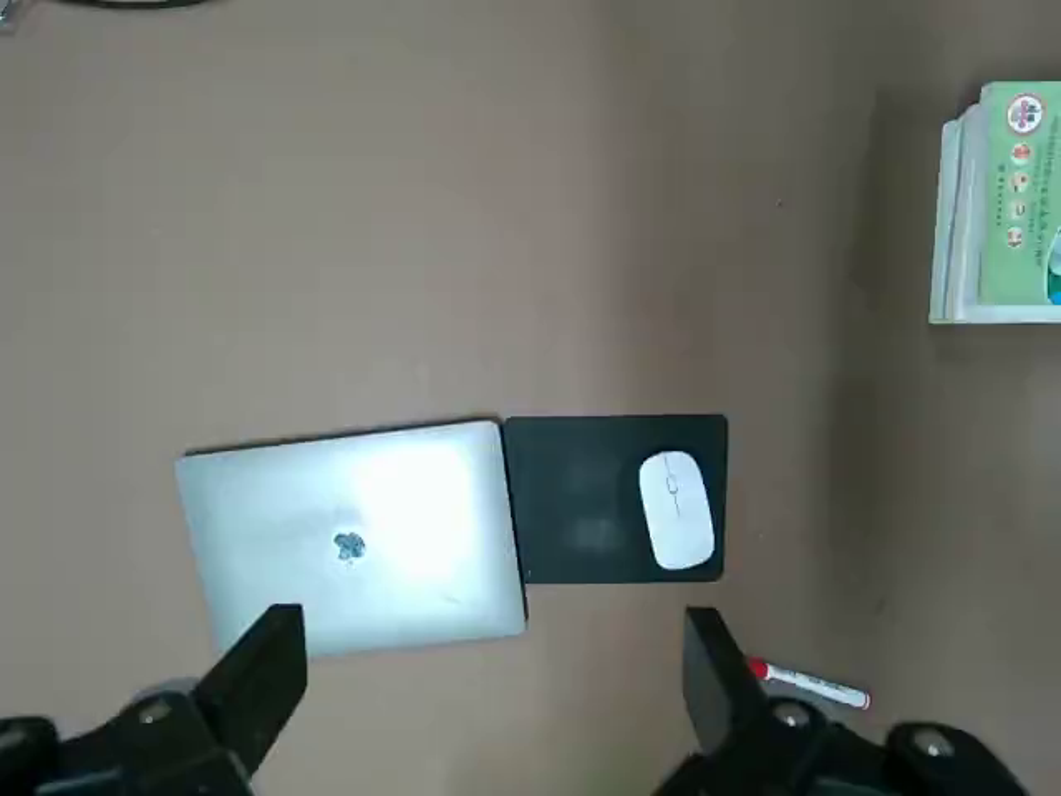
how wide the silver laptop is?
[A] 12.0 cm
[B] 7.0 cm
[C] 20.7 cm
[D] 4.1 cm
C
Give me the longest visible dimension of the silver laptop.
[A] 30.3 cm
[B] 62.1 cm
A
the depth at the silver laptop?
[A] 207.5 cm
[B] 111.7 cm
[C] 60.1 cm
C
